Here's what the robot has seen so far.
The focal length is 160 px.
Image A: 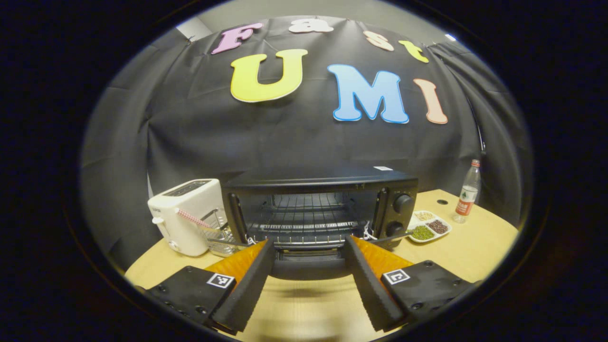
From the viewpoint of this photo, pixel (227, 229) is 11.2 inches away.
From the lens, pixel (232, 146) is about 21.0 inches away.
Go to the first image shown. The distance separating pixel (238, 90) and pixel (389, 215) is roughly 26.5 inches.
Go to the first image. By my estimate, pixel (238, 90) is 19.0 inches from the camera.
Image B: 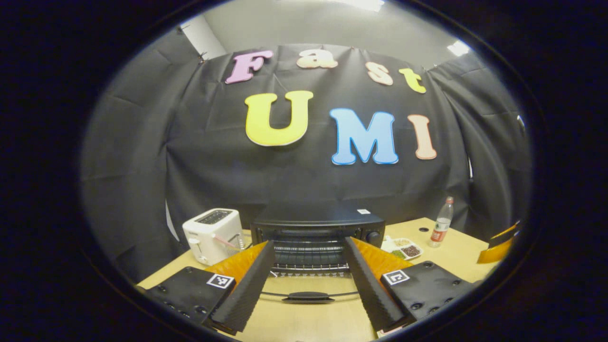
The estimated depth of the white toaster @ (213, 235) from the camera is 13.4 inches.
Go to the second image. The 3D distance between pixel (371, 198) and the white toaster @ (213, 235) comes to 26.6 inches.
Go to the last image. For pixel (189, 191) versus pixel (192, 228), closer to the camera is pixel (192, 228).
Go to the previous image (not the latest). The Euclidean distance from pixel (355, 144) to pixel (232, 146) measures 18.6 inches.
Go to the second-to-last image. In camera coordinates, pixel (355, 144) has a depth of 21.2 inches.
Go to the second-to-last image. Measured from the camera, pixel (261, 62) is 18.8 inches away.
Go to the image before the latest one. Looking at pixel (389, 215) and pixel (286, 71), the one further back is pixel (286, 71).
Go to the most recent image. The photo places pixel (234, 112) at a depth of 26.6 inches.
